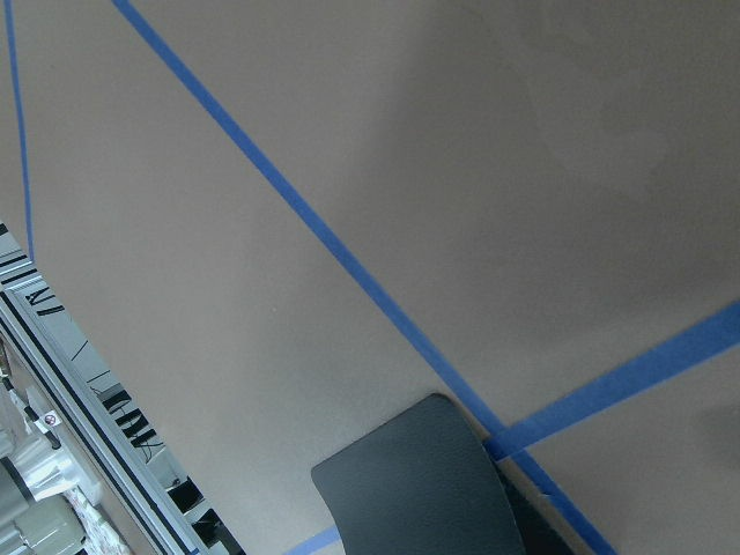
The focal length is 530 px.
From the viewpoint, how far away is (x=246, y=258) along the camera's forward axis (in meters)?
0.296

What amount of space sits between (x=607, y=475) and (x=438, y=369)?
7.5 cm

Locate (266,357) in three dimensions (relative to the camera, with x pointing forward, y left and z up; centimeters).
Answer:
(32.9, 6.4, -5.1)

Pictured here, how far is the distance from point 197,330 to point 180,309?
19 millimetres

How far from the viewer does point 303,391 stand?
317 mm

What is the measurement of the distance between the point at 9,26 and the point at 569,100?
39.7cm

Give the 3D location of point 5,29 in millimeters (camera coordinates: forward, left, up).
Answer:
(376, 259, 175)

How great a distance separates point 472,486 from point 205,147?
211 millimetres

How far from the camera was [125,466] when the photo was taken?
1.057 meters

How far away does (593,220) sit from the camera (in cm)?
15.9

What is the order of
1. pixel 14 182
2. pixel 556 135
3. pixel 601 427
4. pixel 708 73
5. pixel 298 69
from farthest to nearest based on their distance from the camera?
pixel 14 182 → pixel 298 69 → pixel 601 427 → pixel 556 135 → pixel 708 73

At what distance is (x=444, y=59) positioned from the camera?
16.8cm

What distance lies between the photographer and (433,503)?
0.856ft

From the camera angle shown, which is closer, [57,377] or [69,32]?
[69,32]

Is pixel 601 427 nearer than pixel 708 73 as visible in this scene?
No

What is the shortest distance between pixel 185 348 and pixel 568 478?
29.6cm

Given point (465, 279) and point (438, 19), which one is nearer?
point (438, 19)

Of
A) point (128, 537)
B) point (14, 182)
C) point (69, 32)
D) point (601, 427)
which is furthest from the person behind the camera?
point (128, 537)

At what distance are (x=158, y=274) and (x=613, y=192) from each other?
31.9 cm

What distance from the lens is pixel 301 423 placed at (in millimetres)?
335

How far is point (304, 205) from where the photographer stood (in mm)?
243

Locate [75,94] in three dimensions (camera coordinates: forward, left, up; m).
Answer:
(0.346, 0.192, 0.118)

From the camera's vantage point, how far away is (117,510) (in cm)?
108.8
